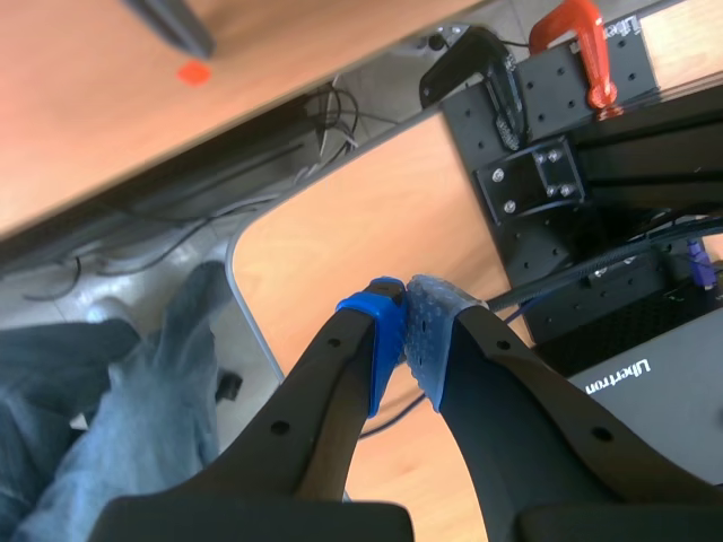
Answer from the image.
farther from camera (the point at x=568, y=434 vs the point at x=333, y=251): the point at x=333, y=251
direct distance the point at x=333, y=251–the point at x=368, y=296: 29.7 cm
Euclidean the point at x=411, y=388–the point at x=322, y=373: 37.0 cm
the point at x=68, y=272 z distance from camera: 108.7 cm
the point at x=411, y=388 distance from lens: 43.7 cm
